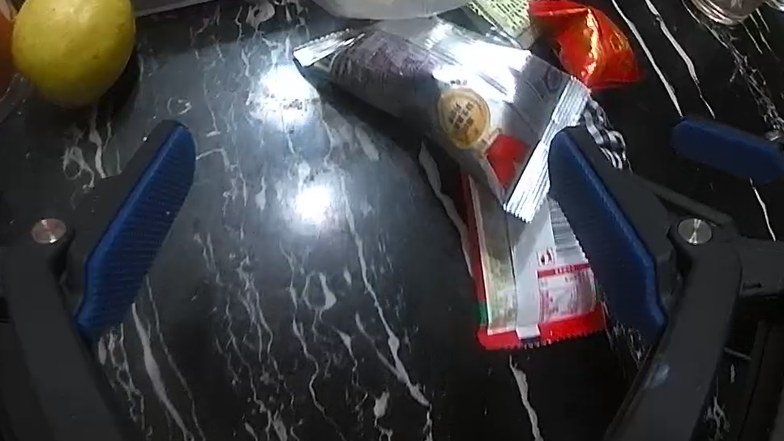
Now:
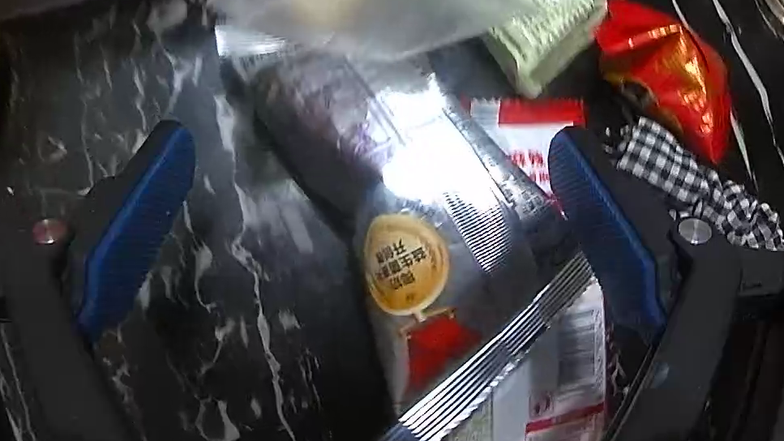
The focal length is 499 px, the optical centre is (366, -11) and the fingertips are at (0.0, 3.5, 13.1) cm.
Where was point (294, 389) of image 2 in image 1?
[374, 259]
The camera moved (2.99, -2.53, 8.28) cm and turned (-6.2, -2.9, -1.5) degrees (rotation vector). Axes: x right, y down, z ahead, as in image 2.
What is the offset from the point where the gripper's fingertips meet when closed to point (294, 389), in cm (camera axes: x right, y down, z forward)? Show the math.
Match in image 1: (374, 259)
Lens distortion: too large to triangulate
Depth by eye: about 10.6 cm
Right of the camera: about -2.0 cm
Down from the camera: about 11.3 cm
Offset = (right, down, depth) - fingertips = (-2.0, 11.3, 10.6) - (0.0, 3.5, 13.1) = (-2.0, 7.8, -2.5) cm
If I closed now, would that point be between the fingertips? no
